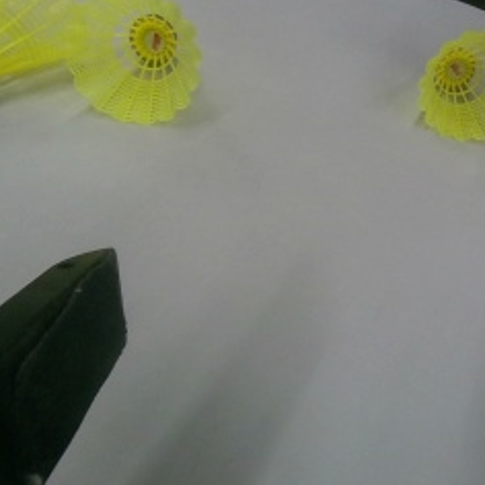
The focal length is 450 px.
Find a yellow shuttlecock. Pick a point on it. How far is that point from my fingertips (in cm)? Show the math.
Where the fingertips would meet: at (318, 264), depth ≈ 11.2 cm
Yellow shuttlecock: at (477, 79), depth ≈ 27.9 cm
Ahead = object depth - fingertip depth = 27.9 - 11.2 = 16.7 cm
Right of the fingertips ≈ 11.7 cm
Down from the fingertips ≈ -10.7 cm
Distance = √(ahead² + right² + down²) = √(16.7² + 11.7² + (-10.7)²) = 23.0 cm
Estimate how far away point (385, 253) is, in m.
0.202
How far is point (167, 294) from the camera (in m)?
0.168
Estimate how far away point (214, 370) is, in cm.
15.1
